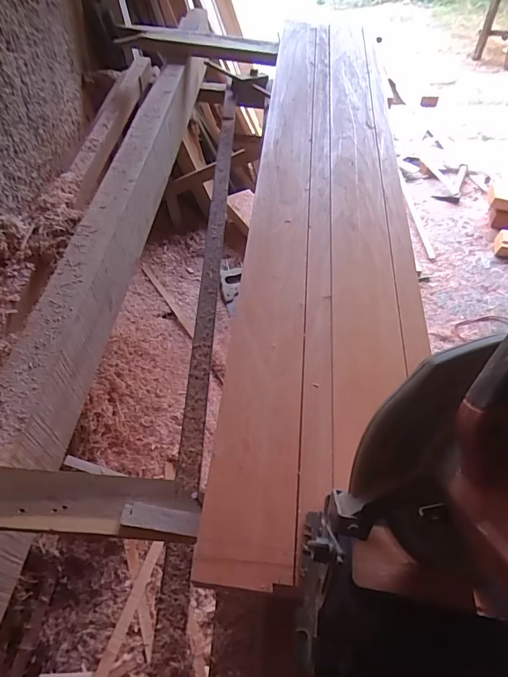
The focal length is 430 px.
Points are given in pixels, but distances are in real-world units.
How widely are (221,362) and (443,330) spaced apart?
2.580 feet

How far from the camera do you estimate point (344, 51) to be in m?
0.973

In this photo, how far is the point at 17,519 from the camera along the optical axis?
39.6 centimetres

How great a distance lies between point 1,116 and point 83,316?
21.66 inches

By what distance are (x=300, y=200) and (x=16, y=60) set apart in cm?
73.3

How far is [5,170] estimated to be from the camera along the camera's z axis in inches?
34.59

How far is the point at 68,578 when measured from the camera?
2.577 feet

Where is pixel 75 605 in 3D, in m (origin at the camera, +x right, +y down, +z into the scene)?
(-0.319, 0.477, 0.762)

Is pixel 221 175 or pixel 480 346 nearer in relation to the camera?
pixel 480 346

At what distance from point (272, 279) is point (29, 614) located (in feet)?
2.419

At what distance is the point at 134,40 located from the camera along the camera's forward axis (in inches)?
42.09

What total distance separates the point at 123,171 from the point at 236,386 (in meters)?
0.544

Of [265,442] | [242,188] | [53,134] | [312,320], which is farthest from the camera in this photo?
[242,188]

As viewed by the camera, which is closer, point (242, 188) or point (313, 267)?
point (313, 267)

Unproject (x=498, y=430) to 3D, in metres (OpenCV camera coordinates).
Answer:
(0.136, 0.051, 0.238)

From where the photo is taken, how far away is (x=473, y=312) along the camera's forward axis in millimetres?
1531

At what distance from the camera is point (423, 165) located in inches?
81.58

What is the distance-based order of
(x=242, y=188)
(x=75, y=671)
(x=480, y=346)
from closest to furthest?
(x=480, y=346) → (x=75, y=671) → (x=242, y=188)

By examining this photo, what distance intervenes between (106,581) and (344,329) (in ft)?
2.105

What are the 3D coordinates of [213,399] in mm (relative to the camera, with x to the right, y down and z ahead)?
(-112, 170, 1179)

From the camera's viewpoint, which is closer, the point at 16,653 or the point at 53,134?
the point at 16,653

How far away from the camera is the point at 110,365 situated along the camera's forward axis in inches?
39.93

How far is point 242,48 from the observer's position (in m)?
1.032
